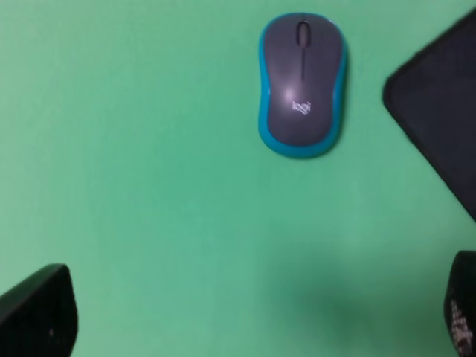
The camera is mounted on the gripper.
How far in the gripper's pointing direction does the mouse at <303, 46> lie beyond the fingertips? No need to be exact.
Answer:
20 cm
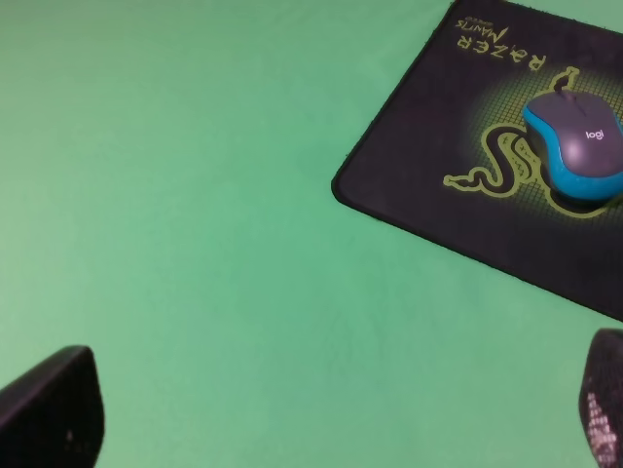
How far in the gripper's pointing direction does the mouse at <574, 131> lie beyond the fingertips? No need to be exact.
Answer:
29 cm
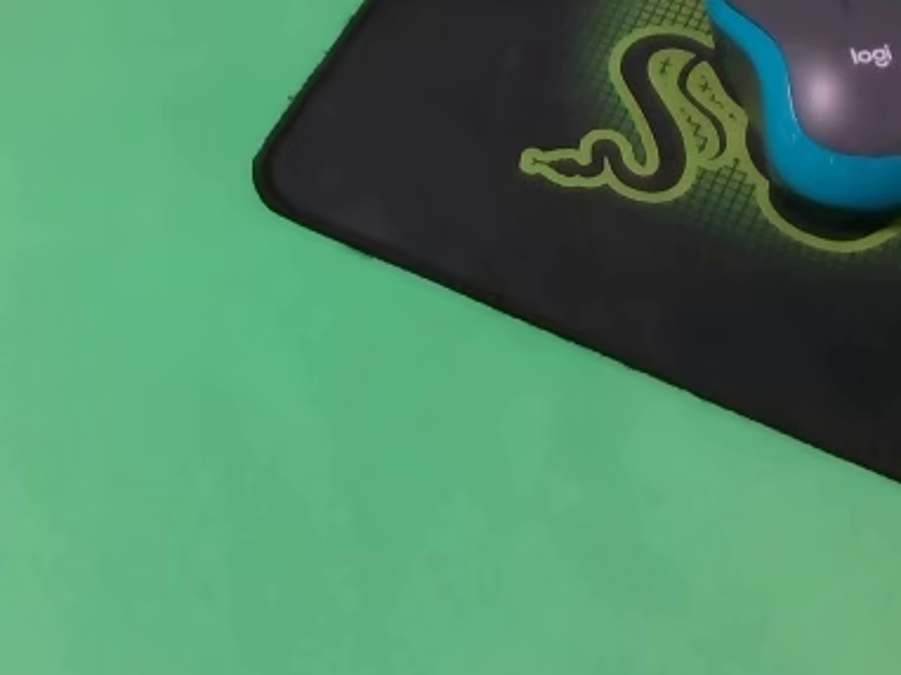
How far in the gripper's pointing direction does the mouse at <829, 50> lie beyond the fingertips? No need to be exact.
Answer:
29 cm
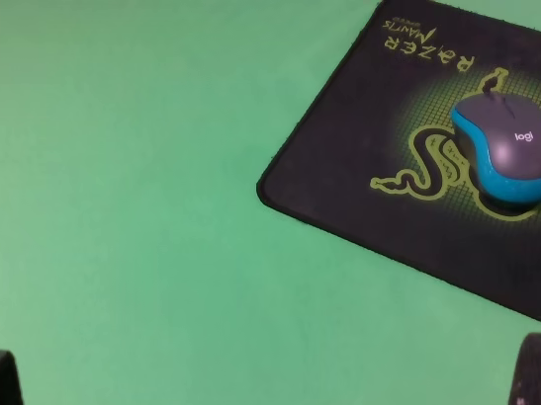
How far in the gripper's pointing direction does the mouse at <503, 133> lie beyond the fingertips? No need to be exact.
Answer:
29 cm
